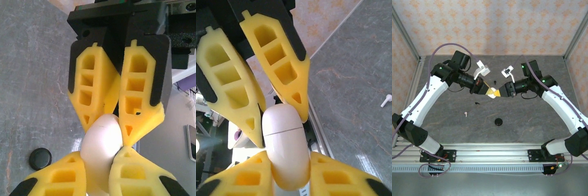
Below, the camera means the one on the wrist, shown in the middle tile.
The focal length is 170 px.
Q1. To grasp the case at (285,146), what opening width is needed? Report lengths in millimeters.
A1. 20

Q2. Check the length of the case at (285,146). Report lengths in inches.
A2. 1.6

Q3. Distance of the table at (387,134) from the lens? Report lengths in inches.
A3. 13.8

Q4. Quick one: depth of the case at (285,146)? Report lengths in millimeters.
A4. 76

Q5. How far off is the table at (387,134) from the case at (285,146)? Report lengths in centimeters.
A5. 34.7

